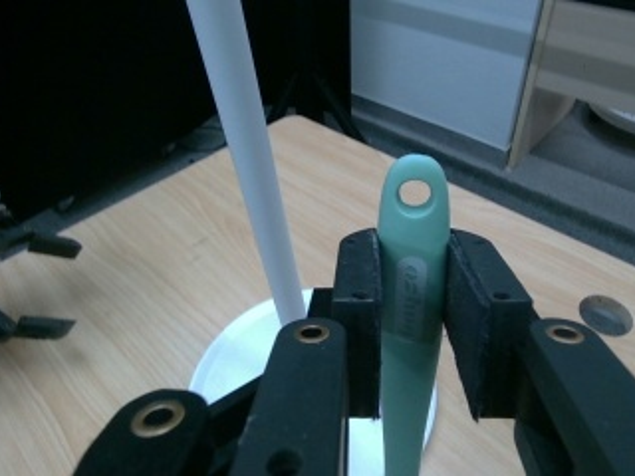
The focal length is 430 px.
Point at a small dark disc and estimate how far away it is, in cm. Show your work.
Position in the image: (608, 316)
Edge pixels: (580, 316), (632, 316)
Size in the image = 632 - 580 = 52 px
Physical size ~ 4.9 cm
Distance = focal length * physical size / size in the image = 430 * 4.9 / 52 = 40.5 cm
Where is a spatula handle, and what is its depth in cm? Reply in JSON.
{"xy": [411, 276], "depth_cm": 10.1}
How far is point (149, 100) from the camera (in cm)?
142.7
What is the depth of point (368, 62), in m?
1.768
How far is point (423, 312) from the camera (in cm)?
10.6
